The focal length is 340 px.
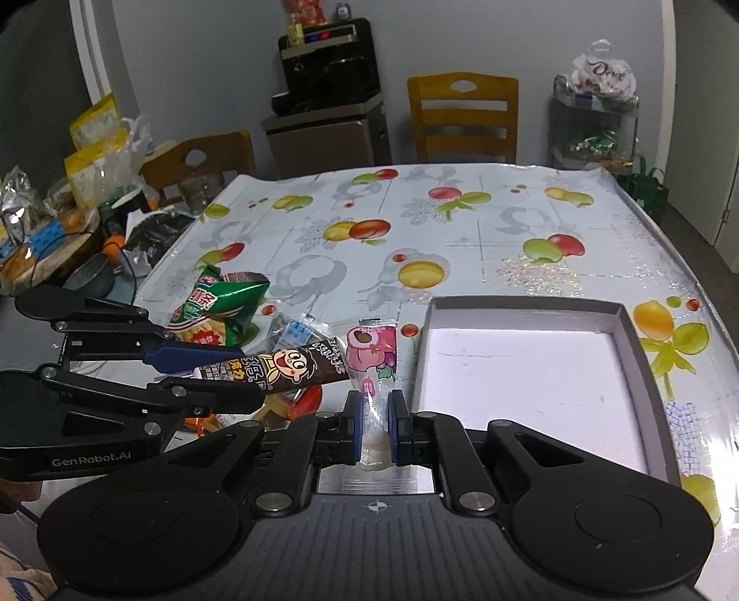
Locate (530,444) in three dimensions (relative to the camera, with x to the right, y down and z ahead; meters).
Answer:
(0.041, 0.034, 0.081)

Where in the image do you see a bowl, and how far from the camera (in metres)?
(90, 278), 0.488 metres

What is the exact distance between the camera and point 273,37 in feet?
3.593

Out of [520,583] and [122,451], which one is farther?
[122,451]

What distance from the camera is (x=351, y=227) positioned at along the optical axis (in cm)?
51.0

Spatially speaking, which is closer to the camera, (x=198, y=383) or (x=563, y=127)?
(x=198, y=383)

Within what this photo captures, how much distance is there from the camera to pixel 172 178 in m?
0.813

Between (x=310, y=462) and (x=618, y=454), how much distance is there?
0.814ft

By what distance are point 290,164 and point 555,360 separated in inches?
47.55

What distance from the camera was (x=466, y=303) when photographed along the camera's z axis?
12.10 inches

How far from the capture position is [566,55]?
3.019ft

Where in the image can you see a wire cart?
[596, 134]

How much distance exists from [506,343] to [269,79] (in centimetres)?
158.3

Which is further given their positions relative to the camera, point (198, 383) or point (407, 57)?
point (407, 57)

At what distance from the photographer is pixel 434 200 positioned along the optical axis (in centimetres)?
53.5

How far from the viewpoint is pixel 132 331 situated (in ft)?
0.491

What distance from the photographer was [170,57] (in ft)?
3.749

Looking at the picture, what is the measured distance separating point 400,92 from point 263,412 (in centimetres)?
142.6

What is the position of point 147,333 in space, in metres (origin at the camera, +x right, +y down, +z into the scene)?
(-0.123, 0.009, 0.155)
